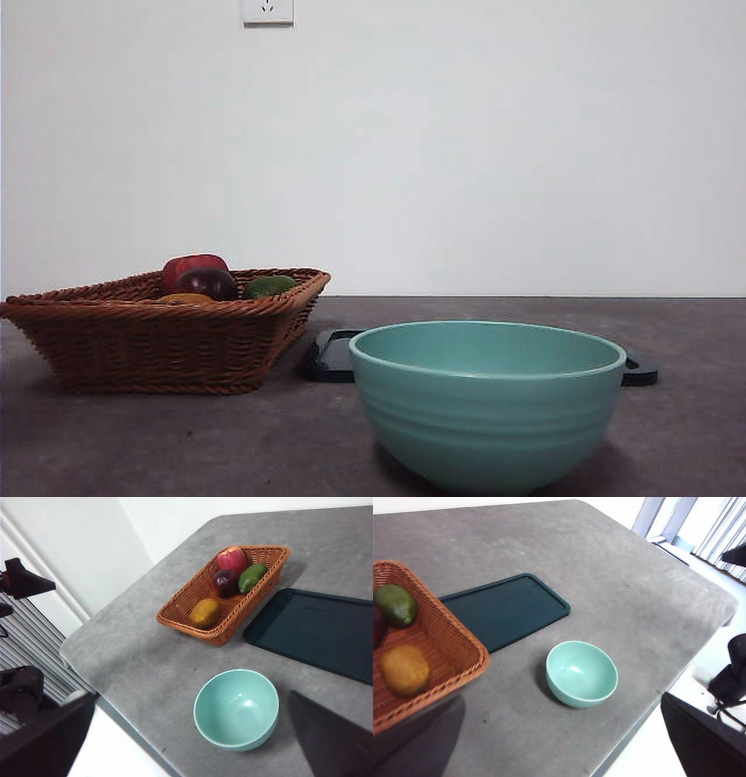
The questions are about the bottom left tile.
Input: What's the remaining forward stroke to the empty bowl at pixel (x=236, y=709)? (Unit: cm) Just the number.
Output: 23.2
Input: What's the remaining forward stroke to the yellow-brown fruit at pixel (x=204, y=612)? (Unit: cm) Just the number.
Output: 42.2
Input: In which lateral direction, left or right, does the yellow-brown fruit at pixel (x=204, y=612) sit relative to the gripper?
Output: right
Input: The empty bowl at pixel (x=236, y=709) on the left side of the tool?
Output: no
